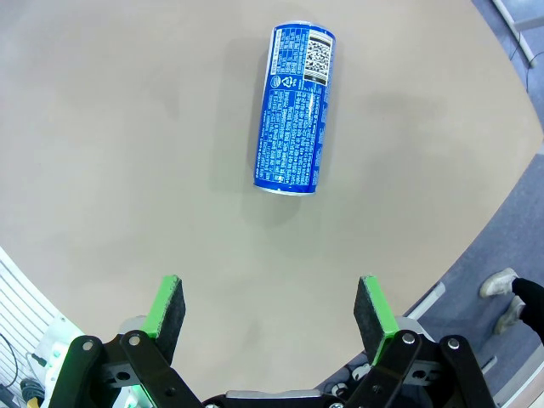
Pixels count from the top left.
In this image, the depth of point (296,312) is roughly 31.6 centimeters.
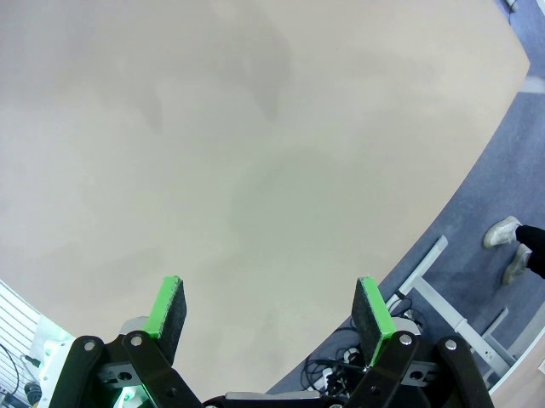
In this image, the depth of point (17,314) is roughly 39.5 centimeters.
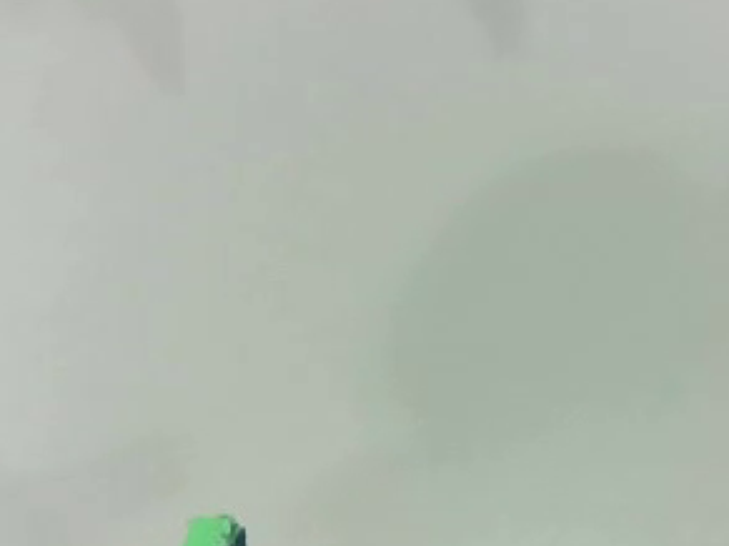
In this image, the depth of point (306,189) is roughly 25.9 centimeters.
